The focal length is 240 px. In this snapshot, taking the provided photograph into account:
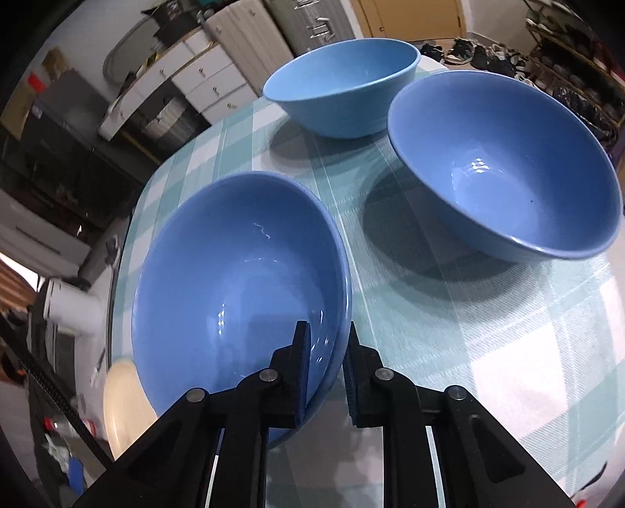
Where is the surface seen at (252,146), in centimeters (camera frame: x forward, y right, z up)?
(31.0, -10.5, 18.4)

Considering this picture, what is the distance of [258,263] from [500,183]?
22.0cm

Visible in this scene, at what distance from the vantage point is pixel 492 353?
13.0 cm

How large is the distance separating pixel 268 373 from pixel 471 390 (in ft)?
0.457

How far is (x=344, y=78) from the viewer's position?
23.5 centimetres

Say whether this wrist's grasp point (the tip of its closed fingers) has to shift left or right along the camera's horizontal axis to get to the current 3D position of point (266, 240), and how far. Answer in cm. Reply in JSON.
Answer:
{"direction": "left", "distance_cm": 4.4}

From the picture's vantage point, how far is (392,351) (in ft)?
0.519

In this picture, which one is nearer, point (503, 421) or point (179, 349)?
point (503, 421)

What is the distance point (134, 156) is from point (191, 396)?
199.8 cm

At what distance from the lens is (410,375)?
148 mm

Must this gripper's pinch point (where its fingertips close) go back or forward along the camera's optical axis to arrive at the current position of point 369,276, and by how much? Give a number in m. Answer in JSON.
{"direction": "forward", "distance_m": 0.054}

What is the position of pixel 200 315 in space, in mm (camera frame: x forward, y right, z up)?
(180, -103, -38)

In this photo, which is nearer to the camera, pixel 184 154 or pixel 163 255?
pixel 163 255

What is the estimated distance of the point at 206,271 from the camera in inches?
7.27

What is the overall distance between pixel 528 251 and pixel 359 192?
162 mm

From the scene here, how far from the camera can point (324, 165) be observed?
0.242 m

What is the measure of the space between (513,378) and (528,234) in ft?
0.359

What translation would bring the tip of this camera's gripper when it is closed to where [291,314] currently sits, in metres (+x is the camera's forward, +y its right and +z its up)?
(0.042, -0.024, 0.005)

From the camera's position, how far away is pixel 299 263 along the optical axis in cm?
17.3

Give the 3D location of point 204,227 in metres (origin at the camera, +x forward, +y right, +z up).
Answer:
(0.170, -0.093, 0.034)

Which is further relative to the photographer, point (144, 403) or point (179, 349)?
point (144, 403)

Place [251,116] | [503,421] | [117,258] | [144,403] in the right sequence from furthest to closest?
1. [117,258]
2. [251,116]
3. [144,403]
4. [503,421]

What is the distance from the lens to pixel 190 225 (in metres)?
0.164

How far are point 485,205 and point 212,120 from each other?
1.562 metres

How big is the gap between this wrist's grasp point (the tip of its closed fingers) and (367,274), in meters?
0.073

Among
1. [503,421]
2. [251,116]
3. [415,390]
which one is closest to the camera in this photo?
[415,390]

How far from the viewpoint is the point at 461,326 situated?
14.6 centimetres
